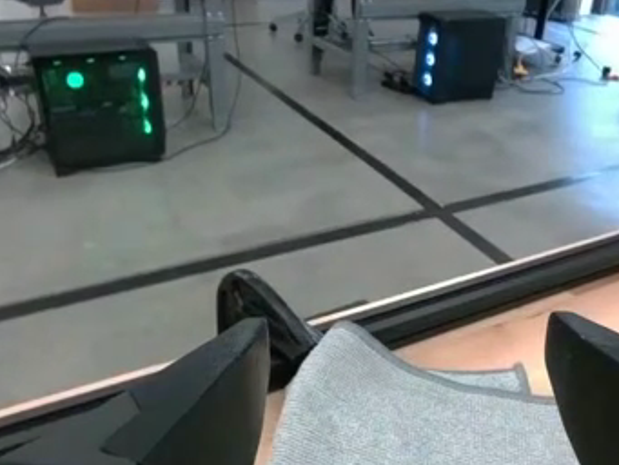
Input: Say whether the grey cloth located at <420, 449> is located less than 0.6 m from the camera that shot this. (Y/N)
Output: Y
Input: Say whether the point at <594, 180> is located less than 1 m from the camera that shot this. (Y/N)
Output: N
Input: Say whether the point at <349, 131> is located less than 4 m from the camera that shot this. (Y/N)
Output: Y
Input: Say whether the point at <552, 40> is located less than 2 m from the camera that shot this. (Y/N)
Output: N
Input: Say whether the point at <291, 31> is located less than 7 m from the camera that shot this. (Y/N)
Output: Y
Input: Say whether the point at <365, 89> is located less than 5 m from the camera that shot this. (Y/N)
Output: Y
